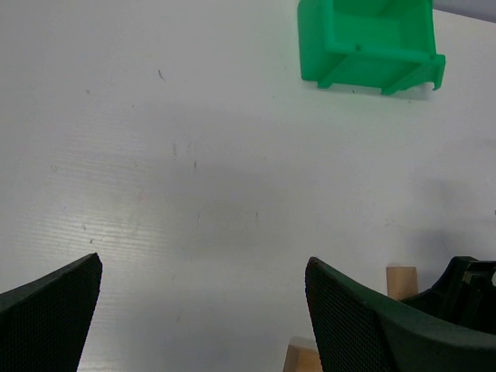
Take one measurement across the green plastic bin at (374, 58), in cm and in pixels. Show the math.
Real span ≈ 16.4 cm
Opposite edges: (300, 47), (434, 47)
Span in the image = 434 - 300 = 134 px
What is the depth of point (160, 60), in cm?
39.4
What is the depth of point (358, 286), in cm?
11.0
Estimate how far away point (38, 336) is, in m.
0.099
